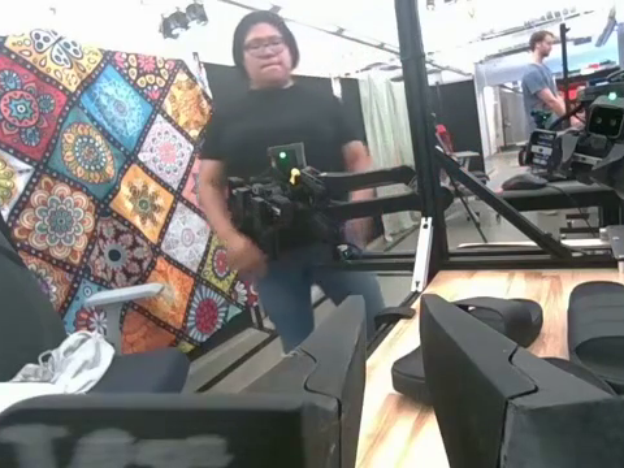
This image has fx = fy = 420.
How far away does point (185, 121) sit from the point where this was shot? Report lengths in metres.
2.581 metres.

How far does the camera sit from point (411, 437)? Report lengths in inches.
15.0 inches.

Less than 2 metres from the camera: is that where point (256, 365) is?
No.

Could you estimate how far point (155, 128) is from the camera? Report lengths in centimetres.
241.1 centimetres.

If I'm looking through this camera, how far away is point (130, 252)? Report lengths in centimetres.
226.8 centimetres.

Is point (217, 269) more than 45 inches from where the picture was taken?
Yes.

